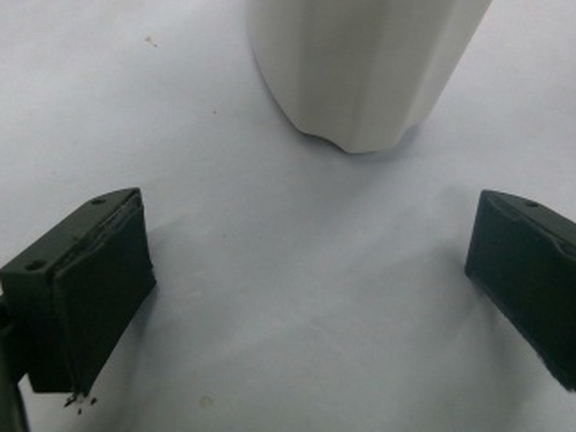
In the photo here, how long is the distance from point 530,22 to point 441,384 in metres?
0.133

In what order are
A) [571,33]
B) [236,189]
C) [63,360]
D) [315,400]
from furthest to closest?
[571,33], [236,189], [315,400], [63,360]

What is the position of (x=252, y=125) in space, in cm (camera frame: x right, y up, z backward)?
(-1.1, 2.8, -12.1)

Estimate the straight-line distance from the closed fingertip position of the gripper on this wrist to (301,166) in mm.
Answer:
22

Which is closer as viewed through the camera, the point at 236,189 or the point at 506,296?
the point at 506,296

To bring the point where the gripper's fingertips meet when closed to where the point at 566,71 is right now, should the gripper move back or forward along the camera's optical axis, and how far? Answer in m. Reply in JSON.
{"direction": "forward", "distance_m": 0.022}

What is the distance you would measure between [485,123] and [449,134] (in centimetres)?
1.3

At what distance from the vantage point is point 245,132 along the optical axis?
120 mm

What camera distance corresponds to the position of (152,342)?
95 millimetres

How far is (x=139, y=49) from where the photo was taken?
0.431 feet

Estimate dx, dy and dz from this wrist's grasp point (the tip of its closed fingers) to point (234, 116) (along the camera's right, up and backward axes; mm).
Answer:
(-26, 38, -9)

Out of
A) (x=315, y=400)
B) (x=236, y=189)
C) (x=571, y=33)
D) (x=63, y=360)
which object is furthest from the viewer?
(x=571, y=33)

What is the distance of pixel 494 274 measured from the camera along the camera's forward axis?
85 mm

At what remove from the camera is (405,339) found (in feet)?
0.321

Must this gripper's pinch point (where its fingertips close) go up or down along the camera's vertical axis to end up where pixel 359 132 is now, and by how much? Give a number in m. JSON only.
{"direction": "up", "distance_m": 0.029}

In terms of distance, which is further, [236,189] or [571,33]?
[571,33]

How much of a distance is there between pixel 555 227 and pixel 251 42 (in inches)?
4.18

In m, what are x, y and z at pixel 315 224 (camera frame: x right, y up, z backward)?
(0.008, -0.002, -0.109)

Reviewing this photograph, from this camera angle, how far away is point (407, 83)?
0.090 meters

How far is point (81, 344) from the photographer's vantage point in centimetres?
6.6

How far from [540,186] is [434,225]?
0.119 ft

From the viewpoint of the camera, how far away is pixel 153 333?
96 millimetres

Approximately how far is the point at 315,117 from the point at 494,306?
6.9 centimetres

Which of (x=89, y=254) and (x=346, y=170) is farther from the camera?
(x=346, y=170)

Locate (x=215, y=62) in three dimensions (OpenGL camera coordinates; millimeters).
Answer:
(-24, 52, -130)

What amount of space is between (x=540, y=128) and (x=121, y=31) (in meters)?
0.144

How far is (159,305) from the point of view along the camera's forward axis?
9.8 centimetres
